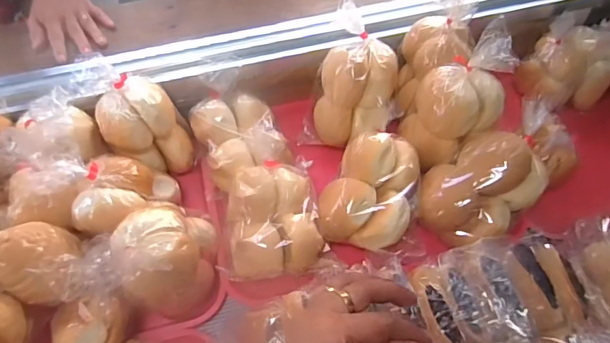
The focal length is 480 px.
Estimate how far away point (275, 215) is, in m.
0.579
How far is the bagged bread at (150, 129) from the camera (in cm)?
65.6
